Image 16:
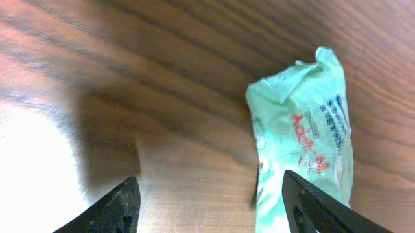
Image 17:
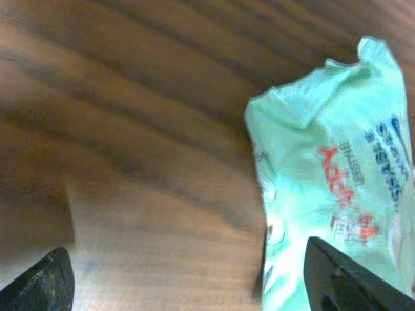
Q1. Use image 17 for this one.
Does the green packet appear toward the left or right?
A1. Right.

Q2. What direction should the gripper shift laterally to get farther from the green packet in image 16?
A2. Left.

